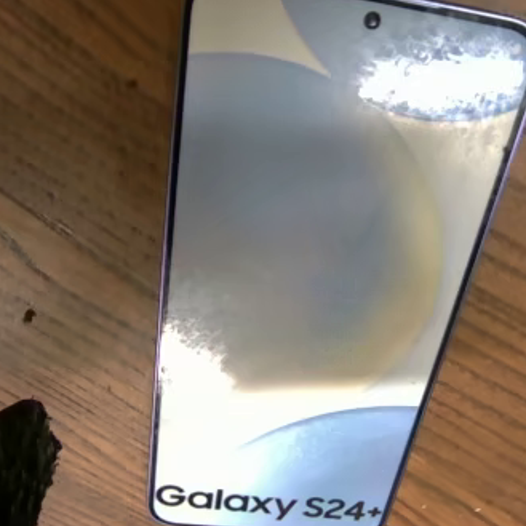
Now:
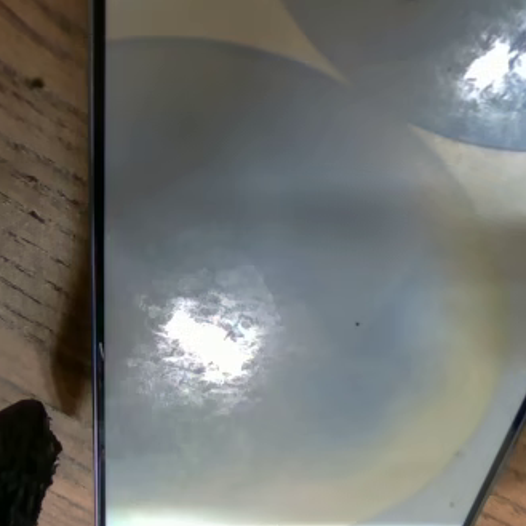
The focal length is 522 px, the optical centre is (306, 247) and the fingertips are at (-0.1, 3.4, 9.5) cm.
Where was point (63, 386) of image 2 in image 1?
[130, 305]
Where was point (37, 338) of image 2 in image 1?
[115, 267]
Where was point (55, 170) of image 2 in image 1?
[140, 142]
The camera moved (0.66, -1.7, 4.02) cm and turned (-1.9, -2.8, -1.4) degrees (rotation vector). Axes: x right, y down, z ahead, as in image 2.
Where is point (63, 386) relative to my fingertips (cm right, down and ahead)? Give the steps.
In image 1: (130, 305)
Lens distortion: small
With the camera's turn undone = (130, 305) rotated by (1.9, 2.8, 1.4) degrees = (157, 283)
Disparity in y = 283 - 386 = -103 px
Pixels from centre = 283 - 247 = 36 px
Depth = (focal length * move down - pixels from centre * move ahead) / disparity = (522 * (-1.7) - 36 * 4.02) / (-103) = (-887.4 - 144.72) / (-103) = -1032.12 / (-103) = 10.0 cm
Right of the camera = (x - centre x) * depth / focal length = (63 - 306) * 10.0 / 522 = -4.7 cm
Down from the camera = (y - centre y) * depth / focal length = (386 - 247) * 10.0 / 522 = 2.7 cm
Offset = (right, down, depth) - fingertips = (-4.7, 2.7, 10.0) - (-0.1, 3.4, 9.5) = (-4.6, -0.7, 0.5) cm
Would the fingertips close on that exact spot? maybe
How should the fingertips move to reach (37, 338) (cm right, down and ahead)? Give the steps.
In image 1: (115, 267)
Lens distortion: small
With the camera's turn undone = (115, 267) rotated by (1.9, 2.8, 1.4) degrees = (143, 245)
Disparity in x = 143 - 37 = 106 px
Pixels from centre = 143 - 306 = -163 px
Depth = (focal length * move right - pixels from centre * move ahead) / disparity = (522 * 0.66 - (-163) * 4.02) / 106 = (344.52 - (-655.26)) / 106 = 999.78 / 106 = 9.4 cm
Right of the camera = (x - centre x) * depth / focal length = (37 - 306) * 9.4 / 522 = -4.8 cm
Down from the camera = (y - centre y) * depth / focal length = (338 - 247) * 9.4 / 522 = 1.6 cm
Offset = (right, down, depth) - fingertips = (-4.8, 1.6, 9.4) - (-0.1, 3.4, 9.5) = (-4.7, -1.8, -0.1) cm
Would the fingertips close on that exact spot? maybe
